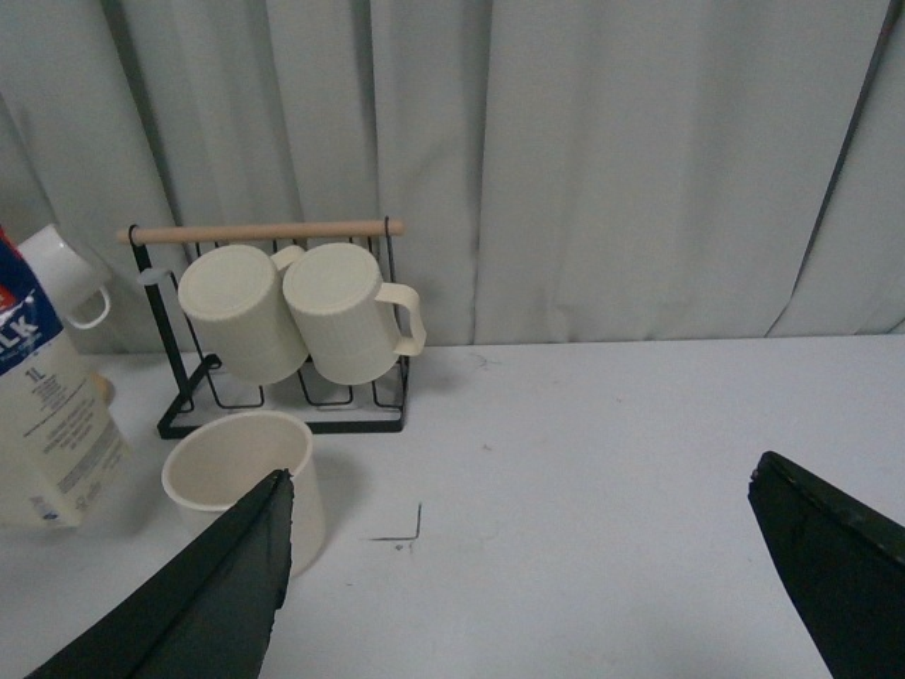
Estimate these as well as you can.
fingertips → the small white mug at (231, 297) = 36.9 centimeters
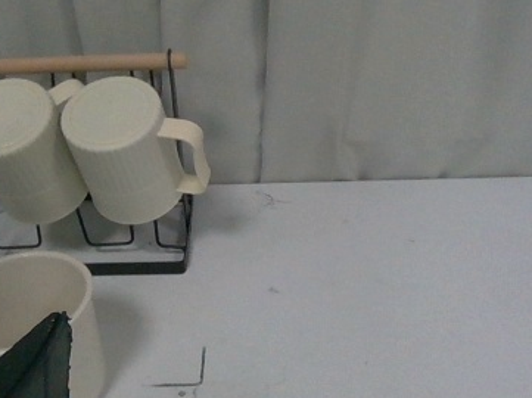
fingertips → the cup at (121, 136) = 33.6 centimeters
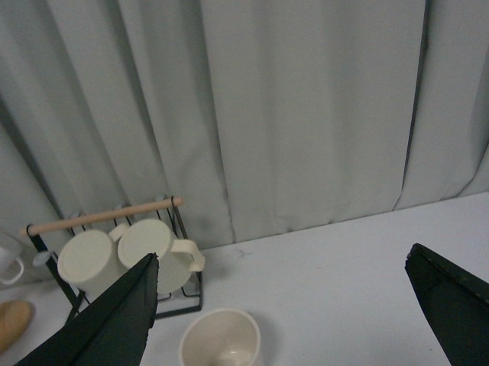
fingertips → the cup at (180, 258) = 35.9 centimeters
